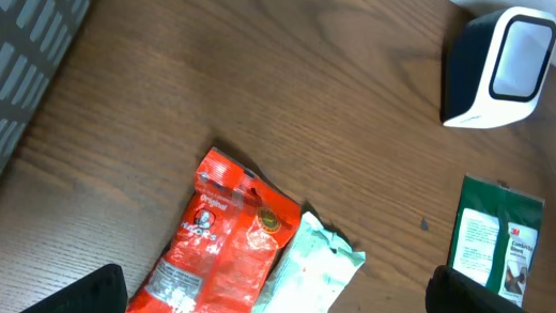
Operator: What's the range from the camera to point (134, 196) in millimetres? Reply in plain English.
Robot: Depth: 313 mm.
Operator: What depth does the camera see point (314, 37) at in millimetres? Reply in plain English.
Robot: Estimated at 374 mm.
Operator: distance camera point (433, 79)
Use millimetres. Reply in plain English.
Robot: 423 mm.
Operator: Depth comparison between point (68, 216) and point (388, 311): which is farther? Reply in plain English.
Robot: That's point (388, 311).
Operator: From the camera, how far is point (504, 208) in millimetres? Reply in plain English.
Robot: It's about 444 mm away.
Operator: how far is it point (68, 216) to point (433, 79)
Use millimetres. Reply in plain English.
Robot: The distance is about 417 mm.
Operator: Distance of point (134, 196) relative to point (314, 37) in millimetres? Reply in plain English.
Robot: Estimated: 244 mm.
Operator: I'd like the distance from the camera to point (230, 109). Use millimetres. Reply in plain English.
Robot: The camera is 343 mm from point (230, 109).
